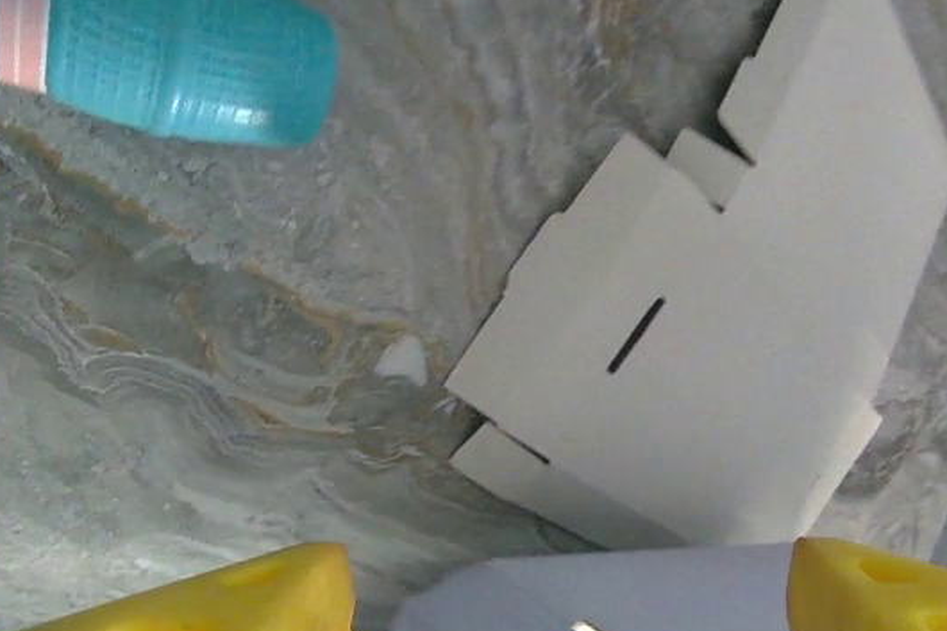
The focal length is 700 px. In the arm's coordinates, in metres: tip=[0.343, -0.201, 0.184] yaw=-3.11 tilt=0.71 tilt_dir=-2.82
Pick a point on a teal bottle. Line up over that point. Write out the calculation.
Teal bottle: at (156, 47)
Going straight down, the gripper lands at: (230, 322)
Gap right in the picture ≈ -0.019 m
Gap up in the picture ≈ 0.077 m
Picture right, in the arm's axes = (cos(yaw), sin(yaw)) = (cos(-3.11), sin(-3.11)) = (-1.000, -0.032)
Picture up, in the arm's axes = (-sin(yaw), cos(yaw)) = (0.032, -1.000)
Move = gap right · picture right + gap up · picture up = -0.019 · (-1.000, -0.032) + 0.077 · (0.032, -1.000) = (0.021, -0.076) m
New position = tip + move = (0.343, -0.201) + (0.021, -0.076) = (0.364, -0.277) m
Length of the move = √(0.021² + (-0.076)²) = 0.079 m
Lined up already (within 0.02 m)? 0.079 ≥ 0.02, so no
